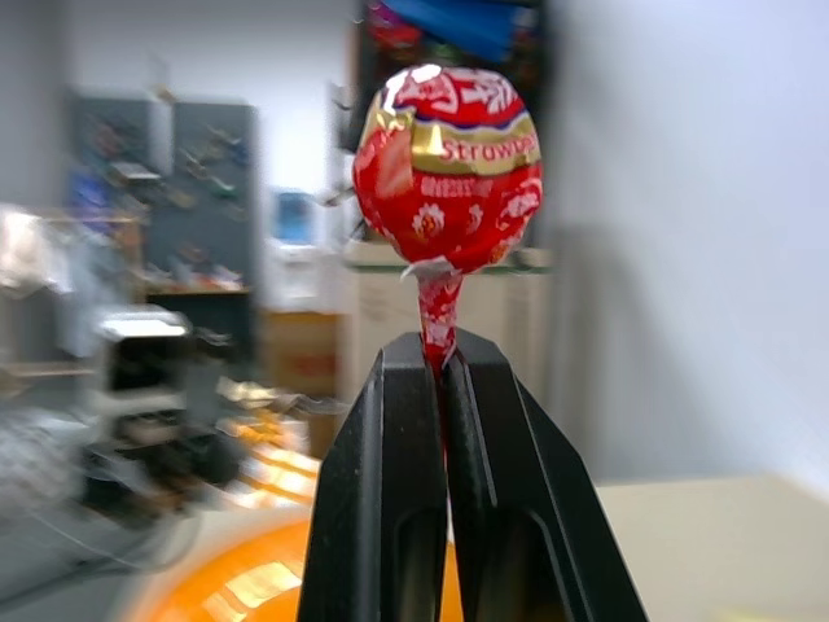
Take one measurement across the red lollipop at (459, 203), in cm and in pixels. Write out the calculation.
True span ≈ 2.9 cm
Endpoints: (385, 237), (540, 168)
Apparent span = sqrt((540 - 385)^2 + (237 - 168)^2) = 170 px
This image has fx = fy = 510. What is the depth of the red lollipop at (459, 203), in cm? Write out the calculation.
Distance from the camera = focal length * true span / apparent span = 510 * 2.9 / 170 = 8.7 cm
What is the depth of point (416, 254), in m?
0.084
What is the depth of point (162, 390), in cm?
30.0
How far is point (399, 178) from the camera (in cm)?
8.2
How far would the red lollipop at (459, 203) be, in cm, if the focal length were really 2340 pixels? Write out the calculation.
Distance from the camera = focal length * true span / apparent span = 2340 * 2.9 / 170 = 39.9 cm
